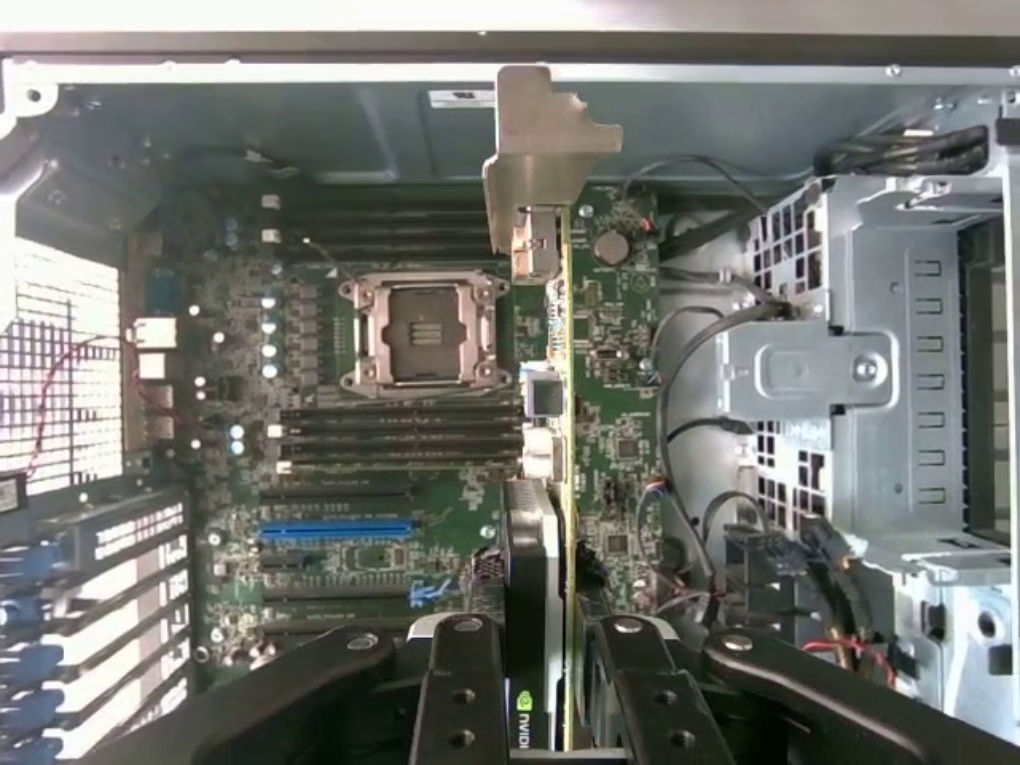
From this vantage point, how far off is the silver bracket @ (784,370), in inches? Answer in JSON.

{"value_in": 12.1}

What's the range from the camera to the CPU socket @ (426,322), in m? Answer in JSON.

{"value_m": 0.378}

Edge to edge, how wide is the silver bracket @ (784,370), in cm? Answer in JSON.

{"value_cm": 4.8}

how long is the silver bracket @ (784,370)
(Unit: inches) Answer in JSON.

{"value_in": 3.5}

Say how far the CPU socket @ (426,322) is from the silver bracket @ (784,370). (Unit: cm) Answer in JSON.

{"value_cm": 20.1}

